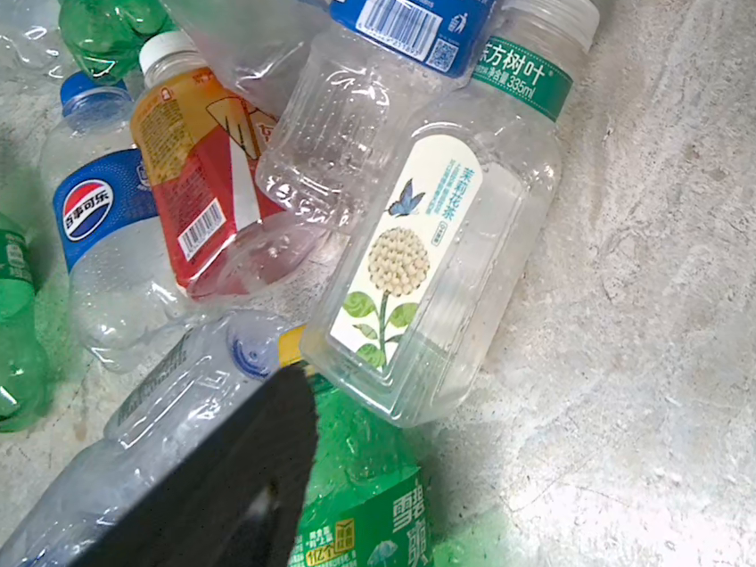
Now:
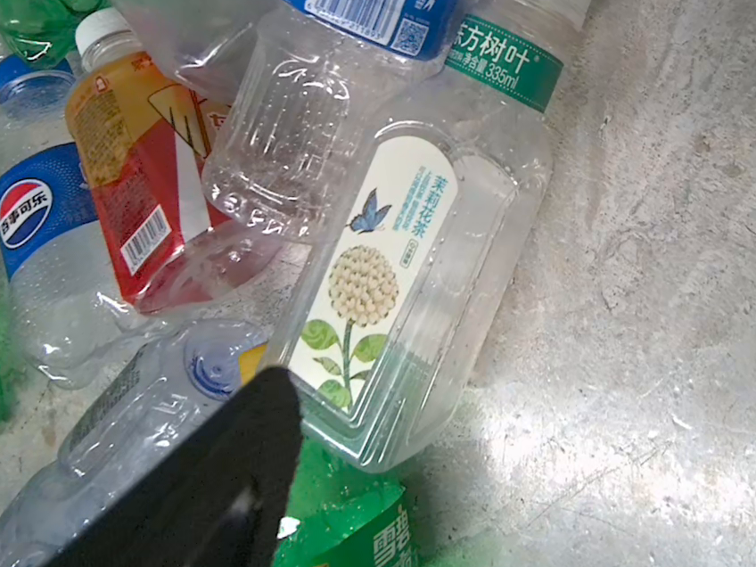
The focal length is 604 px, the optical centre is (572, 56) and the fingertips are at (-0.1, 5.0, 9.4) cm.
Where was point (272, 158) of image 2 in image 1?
[320, 155]
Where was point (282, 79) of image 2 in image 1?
[333, 87]
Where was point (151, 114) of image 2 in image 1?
[209, 121]
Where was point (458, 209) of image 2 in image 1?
[481, 200]
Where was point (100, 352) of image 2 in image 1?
[147, 338]
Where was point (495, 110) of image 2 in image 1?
[513, 120]
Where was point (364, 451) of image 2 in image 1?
[394, 409]
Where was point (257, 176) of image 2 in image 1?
[307, 170]
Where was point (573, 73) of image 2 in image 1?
[580, 91]
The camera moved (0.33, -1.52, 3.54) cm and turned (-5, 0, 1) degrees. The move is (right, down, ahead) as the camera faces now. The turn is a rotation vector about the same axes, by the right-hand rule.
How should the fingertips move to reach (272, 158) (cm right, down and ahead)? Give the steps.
In image 1: (320, 155)
Lens distortion: small
Without the rotation = (320, 155) rotated by (5, 0, -1) degrees = (324, 106)
Shift in x = 324 − 272 = 52 px
Pixels from centre = 324 − 572 = -248 px
Depth = (focal length × move right − pixels from centre × move ahead) / shift = (604 × 0.33 − (-248) × 3.54) / 52 = (199.32 − (-877.92)) / 52 = 1077.24 / 52 = 20.7 cm
Right of the camera ≈ -10.3 cm
Down from the camera ≈ 3.3 cm
From the fingertips = (right, down, depth) − fingertips = (-10.3, 3.3, 20.7) − (-0.1, 5.0, 9.4) = (-10.2, -1.7, 11.3) cm
If I closed now, would that point be between the fingertips? no
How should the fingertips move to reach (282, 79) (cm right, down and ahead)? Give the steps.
In image 1: (333, 87)
Lens distortion: small
Without the rotation = (333, 87) rotated by (5, 0, -1) degrees = (333, 38)
Shift in x = 333 − 282 = 51 px
Pixels from centre = 333 − 572 = -239 px
Depth = (focal length × move right − pixels from centre × move ahead) / shift = (604 × 0.33 − (-239) × 3.54) / 51 = (199.32 − (-846.06)) / 51 = 1045.38 / 51 = 20.5 cm
Right of the camera = (x − centre x) × depth / focal length = (282 − 572) × 20.5 / 604 = -9.8 cm
Down from the camera = (y − centre y) × depth / focal length = (79 − 56) × 20.5 / 604 = 0.8 cm
From the fingertips = (right, down, depth) − fingertips = (-9.8, 0.8, 20.5) − (-0.1, 5.0, 9.4) = (-9.7, -4.2, 11.1) cm
If I closed now, would that point be between the fingertips? no
